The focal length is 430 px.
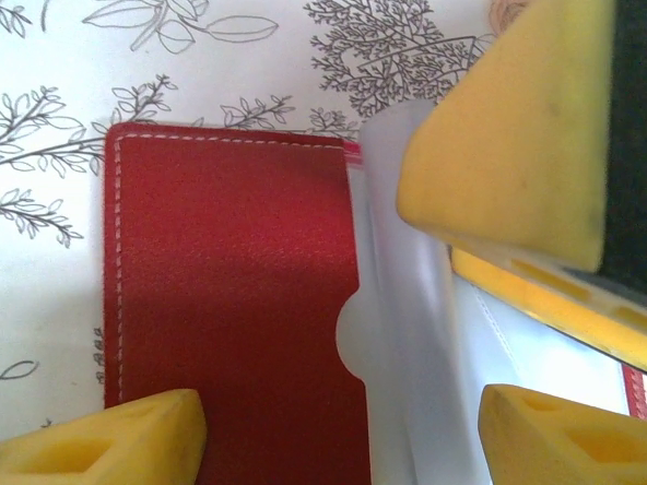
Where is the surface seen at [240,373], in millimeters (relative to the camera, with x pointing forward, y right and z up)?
(99, -19, -30)

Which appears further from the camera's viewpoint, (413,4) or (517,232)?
(413,4)

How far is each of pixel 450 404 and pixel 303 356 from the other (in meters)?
0.042

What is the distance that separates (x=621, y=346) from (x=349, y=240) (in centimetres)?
6.8

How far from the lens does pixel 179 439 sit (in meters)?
0.080

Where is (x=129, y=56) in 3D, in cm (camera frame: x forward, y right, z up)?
(11.0, -5.0, 4.8)

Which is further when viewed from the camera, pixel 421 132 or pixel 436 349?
pixel 436 349

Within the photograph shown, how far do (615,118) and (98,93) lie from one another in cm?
10.9

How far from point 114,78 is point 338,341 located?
0.087 m

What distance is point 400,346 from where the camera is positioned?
11.1 cm

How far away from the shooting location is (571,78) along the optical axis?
41 mm

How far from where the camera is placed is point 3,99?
99mm

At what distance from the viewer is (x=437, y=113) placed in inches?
2.55

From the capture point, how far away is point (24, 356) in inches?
3.55

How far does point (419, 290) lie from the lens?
0.112 m

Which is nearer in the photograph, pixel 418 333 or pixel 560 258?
pixel 560 258

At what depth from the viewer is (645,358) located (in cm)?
9.2

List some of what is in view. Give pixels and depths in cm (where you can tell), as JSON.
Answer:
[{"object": "table", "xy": [198, 52], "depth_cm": 11.6}, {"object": "clear plastic sleeves", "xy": [415, 349]}, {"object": "card holder", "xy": [235, 304], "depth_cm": 10.2}]
